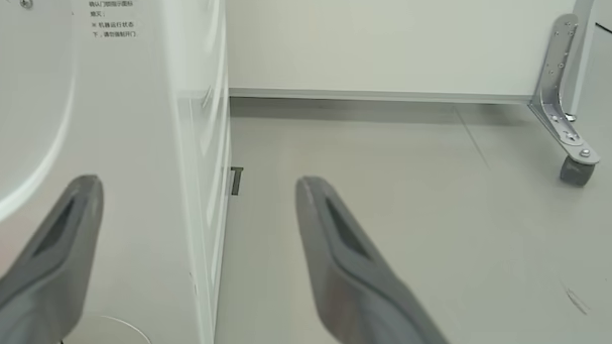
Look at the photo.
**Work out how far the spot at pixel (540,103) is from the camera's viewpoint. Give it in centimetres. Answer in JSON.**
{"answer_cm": 98.4}

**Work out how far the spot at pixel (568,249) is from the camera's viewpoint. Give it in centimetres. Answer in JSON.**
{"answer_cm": 78.6}

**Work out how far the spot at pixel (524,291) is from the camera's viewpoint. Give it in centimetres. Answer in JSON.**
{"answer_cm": 71.5}

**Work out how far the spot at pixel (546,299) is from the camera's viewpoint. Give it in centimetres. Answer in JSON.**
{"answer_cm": 70.8}

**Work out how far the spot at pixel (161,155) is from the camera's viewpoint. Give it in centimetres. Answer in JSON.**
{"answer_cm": 33.9}

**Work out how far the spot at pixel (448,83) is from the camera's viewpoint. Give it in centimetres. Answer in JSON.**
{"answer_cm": 97.5}

